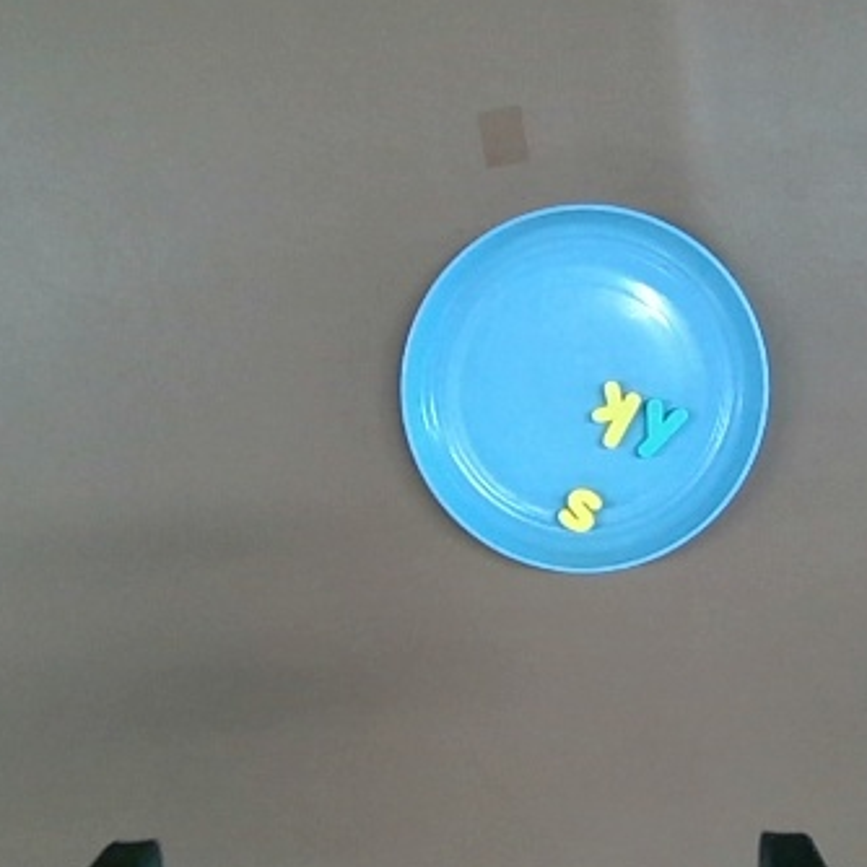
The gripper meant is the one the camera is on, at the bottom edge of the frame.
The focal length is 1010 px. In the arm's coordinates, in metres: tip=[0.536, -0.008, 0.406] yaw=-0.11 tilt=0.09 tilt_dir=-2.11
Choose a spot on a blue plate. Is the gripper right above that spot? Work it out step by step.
Blue plate: pixel (523, 359)
Going straight down, the gripper lands at: (537, 467)
Error right in the picture ≈ -0.007 m
Error up in the picture ≈ 0.061 m
Picture right, in the arm's axes = (cos(yaw), sin(yaw)) = (cos(-0.11), sin(-0.11)) = (0.994, -0.110)
Picture up, in the arm's axes = (-sin(yaw), cos(yaw)) = (0.110, 0.994)
Move = error right × picture right + error up × picture up = -0.007 × (0.994, -0.110) + 0.061 × (0.110, 0.994) = (0.000, 0.061) m
Target = tip + move = (0.536, -0.008) + (0.000, 0.061) = (0.536, 0.053) m
Distance to move = √(0.000² + 0.061²) = 0.061 m
Lined up (within 0.02 m)? 0.061 ≥ 0.02, so no
